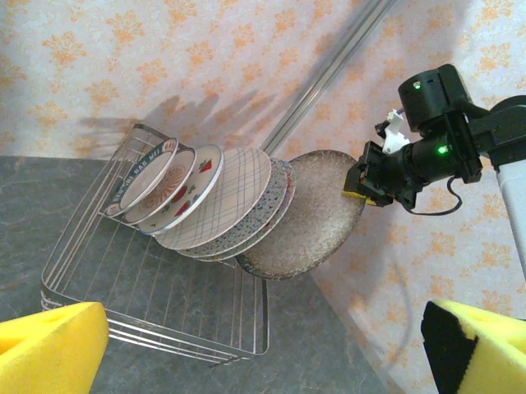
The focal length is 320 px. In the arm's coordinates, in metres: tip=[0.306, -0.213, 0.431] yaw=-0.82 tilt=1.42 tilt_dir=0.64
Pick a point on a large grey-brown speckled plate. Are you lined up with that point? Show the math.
Large grey-brown speckled plate: at (304, 217)
Where the gripper would land, going straight down: below the image
Offset right in the image ≈ 0.201 m
Offset up in the image ≈ 0.354 m
Image right, in the arm's axes = (cos(yaw), sin(yaw)) = (cos(-0.82), sin(-0.82)) = (0.682, -0.731)
Image up, in the arm's axes = (-sin(yaw), cos(yaw)) = (0.731, 0.682)
Move = offset right × image right + offset up × image up = 0.201 × (0.682, -0.731) + 0.354 × (0.731, 0.682) = (0.396, 0.094) m
Target = tip + move = (0.306, -0.213) + (0.396, 0.094) = (0.702, -0.119) m
Distance to move = √(0.396² + 0.094²) = 0.407 m
Lined up (within 0.02 m)? 0.407 ≥ 0.02, so no
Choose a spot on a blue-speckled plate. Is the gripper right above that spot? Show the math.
Blue-speckled plate: at (271, 206)
Where the gripper would land, going straight down: below the image
Offset right in the image ≈ 0.146 m
Offset up in the image ≈ 0.359 m
Image right, in the arm's axes = (cos(yaw), sin(yaw)) = (cos(-0.82), sin(-0.82)) = (0.682, -0.731)
Image up, in the arm's axes = (-sin(yaw), cos(yaw)) = (0.731, 0.682)
Move = offset right × image right + offset up × image up = 0.146 × (0.682, -0.731) + 0.359 × (0.731, 0.682) = (0.362, 0.138) m
Target = tip + move = (0.306, -0.213) + (0.362, 0.138) = (0.668, -0.075) m
Distance to move = √(0.362² + 0.138²) = 0.387 m
Lined up (within 0.02 m)? 0.387 ≥ 0.02, so no
